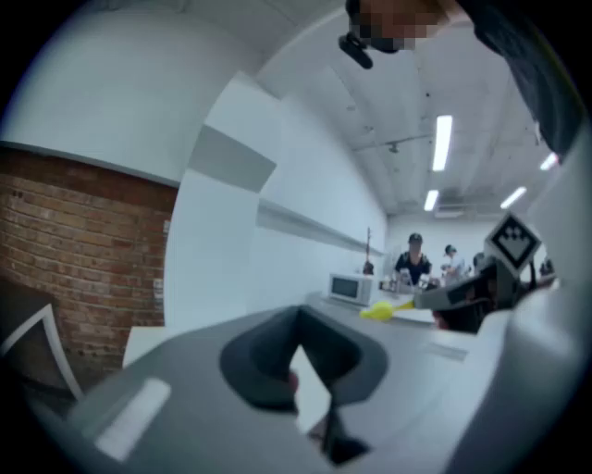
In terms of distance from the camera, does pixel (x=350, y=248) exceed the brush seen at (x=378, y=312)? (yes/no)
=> yes
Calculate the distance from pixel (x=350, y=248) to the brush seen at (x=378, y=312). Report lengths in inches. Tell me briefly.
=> The segment joining pixel (x=350, y=248) and the brush seen at (x=378, y=312) has a length of 86.1 inches.
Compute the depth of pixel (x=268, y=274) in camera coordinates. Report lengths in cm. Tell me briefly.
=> Looking through the camera, pixel (x=268, y=274) is about 103.9 centimeters away.
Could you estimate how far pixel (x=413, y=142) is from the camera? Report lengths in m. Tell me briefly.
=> Looking through the camera, pixel (x=413, y=142) is about 1.747 meters away.
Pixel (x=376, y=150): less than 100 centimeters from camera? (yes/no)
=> no
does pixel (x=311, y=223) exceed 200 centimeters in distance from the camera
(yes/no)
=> no
